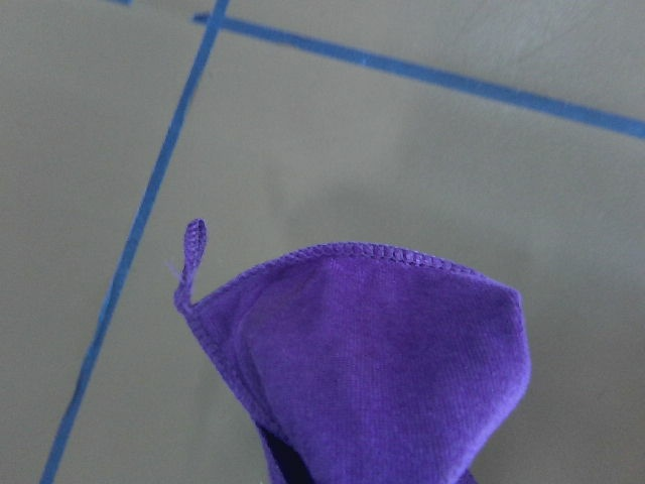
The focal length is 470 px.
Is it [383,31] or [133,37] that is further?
[133,37]

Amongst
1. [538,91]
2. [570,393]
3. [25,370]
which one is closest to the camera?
[570,393]

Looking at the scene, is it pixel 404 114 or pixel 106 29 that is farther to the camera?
pixel 106 29

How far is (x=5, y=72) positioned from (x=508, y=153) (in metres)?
0.401

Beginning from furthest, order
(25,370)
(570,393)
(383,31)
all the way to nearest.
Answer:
(25,370) > (383,31) > (570,393)

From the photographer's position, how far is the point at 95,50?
0.369 meters

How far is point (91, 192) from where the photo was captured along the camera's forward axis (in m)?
0.355

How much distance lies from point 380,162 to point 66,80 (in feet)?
0.860

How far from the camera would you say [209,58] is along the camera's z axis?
34.9 cm

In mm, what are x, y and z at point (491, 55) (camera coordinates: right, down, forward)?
(111, -122, 309)

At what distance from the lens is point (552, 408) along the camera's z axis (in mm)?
277

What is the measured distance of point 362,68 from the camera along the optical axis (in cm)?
32.5

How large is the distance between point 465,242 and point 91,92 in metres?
0.305

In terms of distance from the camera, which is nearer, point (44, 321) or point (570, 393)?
point (570, 393)

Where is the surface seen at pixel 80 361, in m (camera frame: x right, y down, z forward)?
(-0.178, 0.089, 0.341)

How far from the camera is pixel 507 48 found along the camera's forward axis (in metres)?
0.307

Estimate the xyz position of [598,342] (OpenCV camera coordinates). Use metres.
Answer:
(0.164, 0.061, 0.277)

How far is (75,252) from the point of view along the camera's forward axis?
35.2 cm

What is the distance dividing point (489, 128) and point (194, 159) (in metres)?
0.207

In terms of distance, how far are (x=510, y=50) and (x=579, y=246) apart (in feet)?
0.442

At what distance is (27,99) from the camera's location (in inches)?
14.85

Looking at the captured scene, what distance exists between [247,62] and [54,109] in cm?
16.3

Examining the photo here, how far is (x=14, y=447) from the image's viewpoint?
1.129 ft
